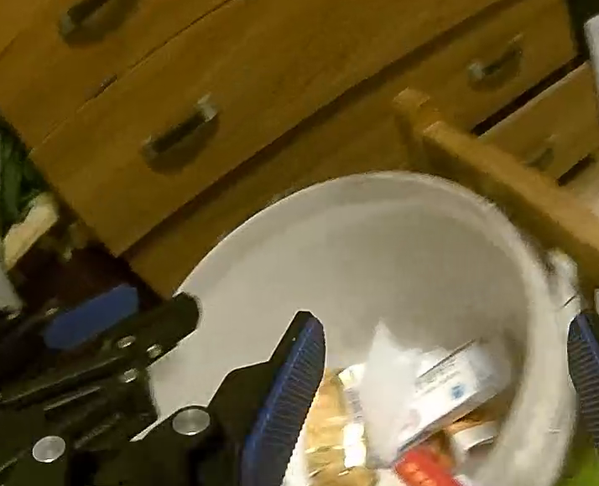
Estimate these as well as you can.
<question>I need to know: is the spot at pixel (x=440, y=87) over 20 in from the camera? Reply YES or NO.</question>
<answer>YES</answer>
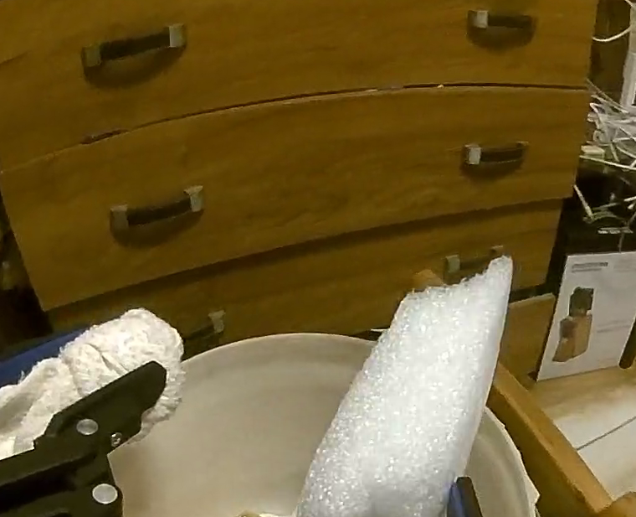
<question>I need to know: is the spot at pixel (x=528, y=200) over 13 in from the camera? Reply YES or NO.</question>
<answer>YES</answer>
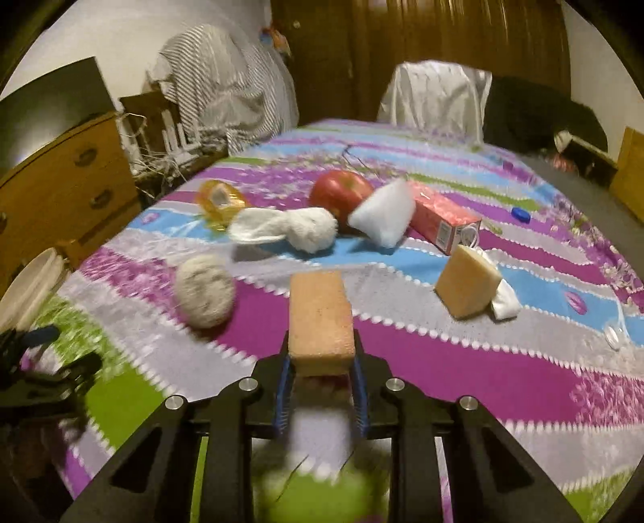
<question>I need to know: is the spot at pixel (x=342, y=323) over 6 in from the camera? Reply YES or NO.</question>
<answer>NO</answer>
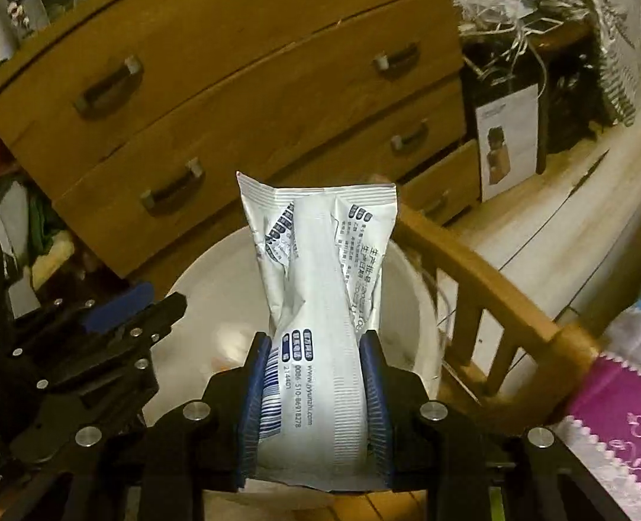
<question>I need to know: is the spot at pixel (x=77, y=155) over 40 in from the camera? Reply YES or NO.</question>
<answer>NO</answer>
